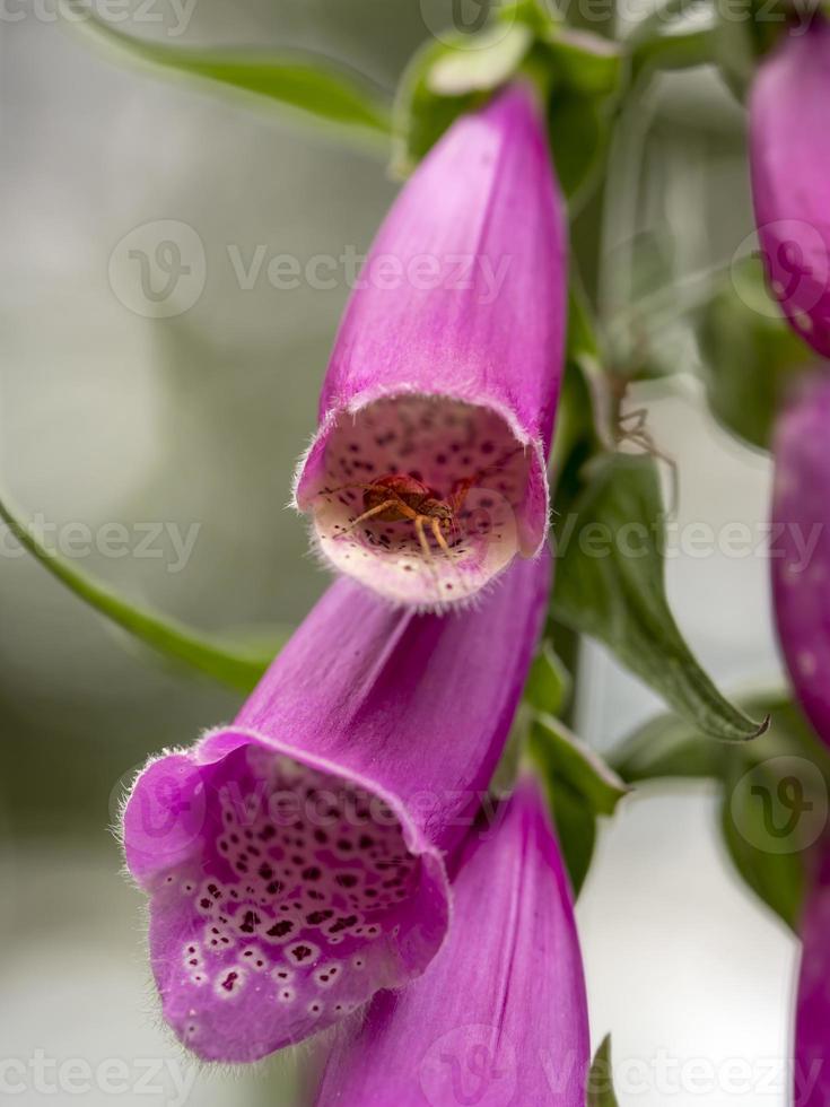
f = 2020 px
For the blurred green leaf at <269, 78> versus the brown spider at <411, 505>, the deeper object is the blurred green leaf.
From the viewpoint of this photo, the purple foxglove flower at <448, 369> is 15.4 cm away.
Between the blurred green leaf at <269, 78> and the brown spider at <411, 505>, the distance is 6.6 cm.
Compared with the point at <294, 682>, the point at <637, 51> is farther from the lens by 2.7 cm.
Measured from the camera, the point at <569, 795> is 18.3 cm away.
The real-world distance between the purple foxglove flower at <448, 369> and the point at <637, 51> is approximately 5.1 cm.
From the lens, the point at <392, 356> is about 15.5 cm away.
